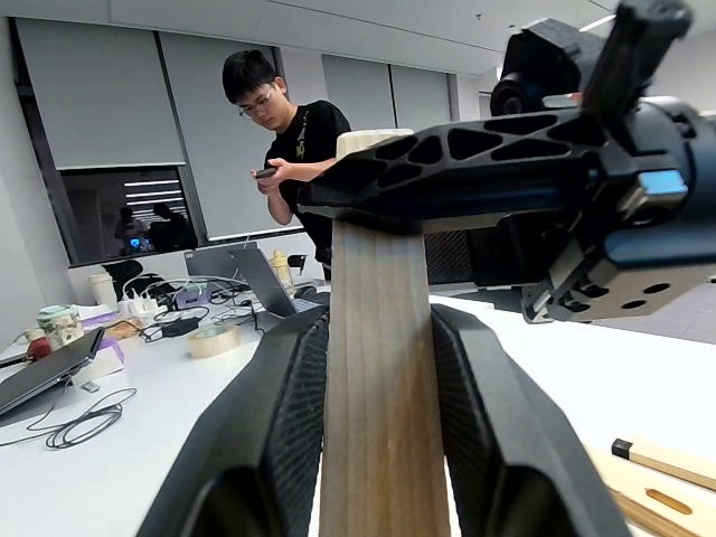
Find the distance between the wooden plank at 380,337 and the camera. I need it in cm. Answer: ~8.9 centimeters
How far from the camera would you say pixel 663,247 is (cm)? Answer: ~8.1 centimeters
Give me the depth of pixel 461,354. I need it in cm. Answer: ~7.1 centimeters
What distance separates pixel 535,385 from the camera (cm)? Answer: ~6.3 centimeters
How much distance separates the camera from pixel 351,380 (cm)? Answer: ~8.4 centimeters
What's the depth to pixel 578,102 (cm)? Answer: ~10.7 centimeters
Is pixel 134,318 set back farther from the camera than pixel 321,451? Answer: yes
